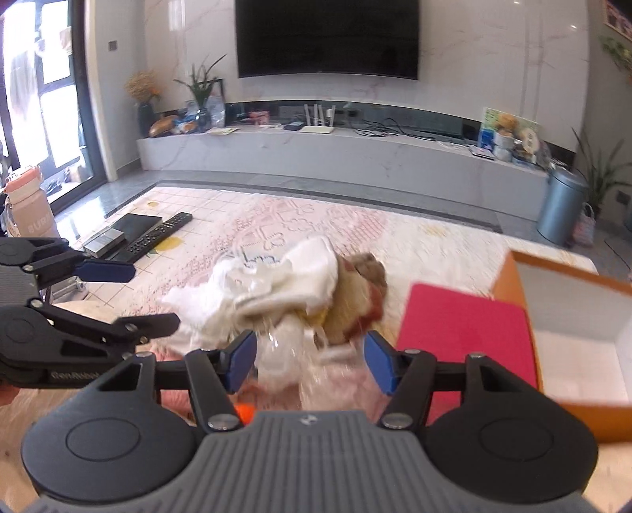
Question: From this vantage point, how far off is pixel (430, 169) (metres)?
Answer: 1.509 metres.

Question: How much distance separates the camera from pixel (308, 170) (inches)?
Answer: 70.4 inches.

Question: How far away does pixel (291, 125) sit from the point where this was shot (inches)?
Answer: 69.3 inches.

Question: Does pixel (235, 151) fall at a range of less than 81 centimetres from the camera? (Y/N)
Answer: N.

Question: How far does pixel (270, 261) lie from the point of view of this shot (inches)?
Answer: 18.8 inches.

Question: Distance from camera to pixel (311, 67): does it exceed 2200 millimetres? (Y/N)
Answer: N.

